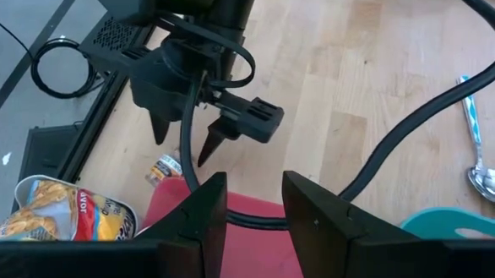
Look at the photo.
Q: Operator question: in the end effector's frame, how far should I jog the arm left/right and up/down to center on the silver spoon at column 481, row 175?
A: Right 297 mm; down 106 mm.
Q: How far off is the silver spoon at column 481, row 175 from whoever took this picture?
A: About 328 mm.
